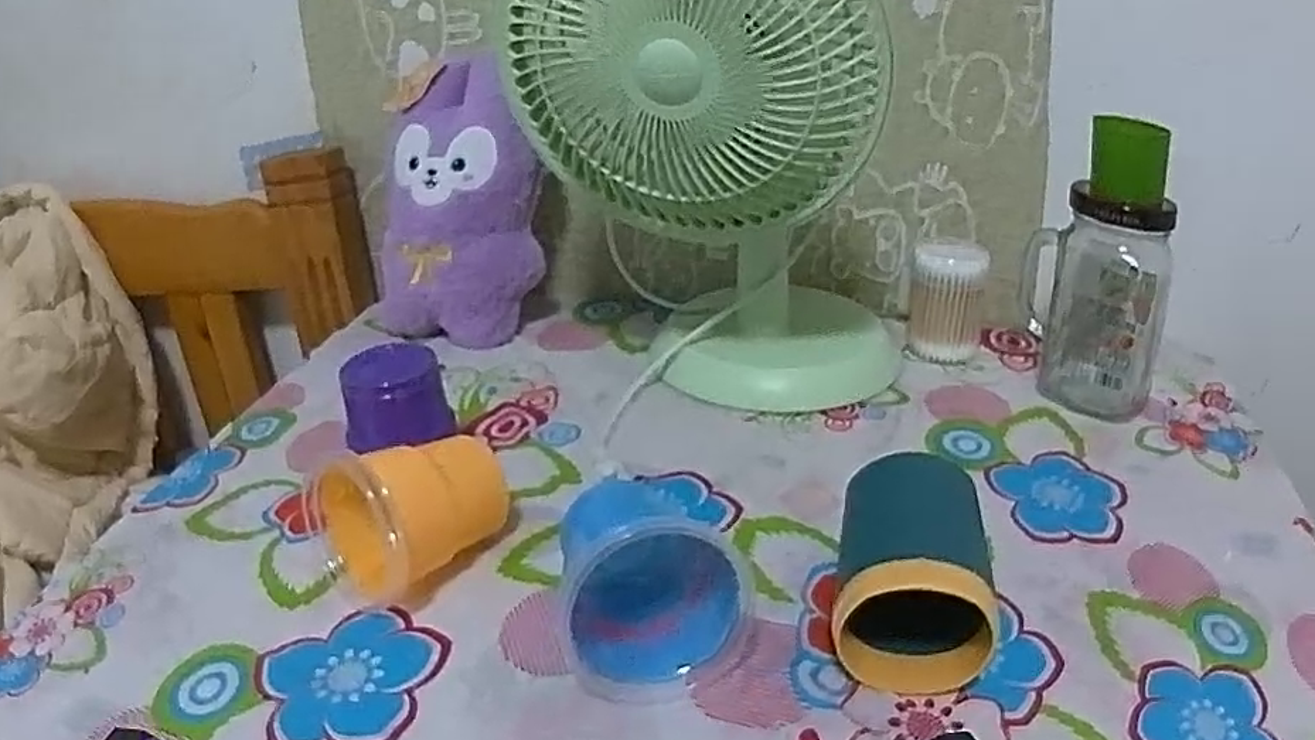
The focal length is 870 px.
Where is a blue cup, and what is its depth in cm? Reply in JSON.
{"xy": [650, 592], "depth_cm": 38.2}
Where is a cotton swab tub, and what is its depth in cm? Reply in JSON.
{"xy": [949, 300], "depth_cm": 53.8}
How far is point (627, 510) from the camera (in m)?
0.349
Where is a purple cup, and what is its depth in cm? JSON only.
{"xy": [391, 399], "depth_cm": 45.1}
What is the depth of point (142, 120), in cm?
75.5
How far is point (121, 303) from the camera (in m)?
0.818
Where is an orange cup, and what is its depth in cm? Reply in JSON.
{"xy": [414, 514], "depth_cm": 38.4}
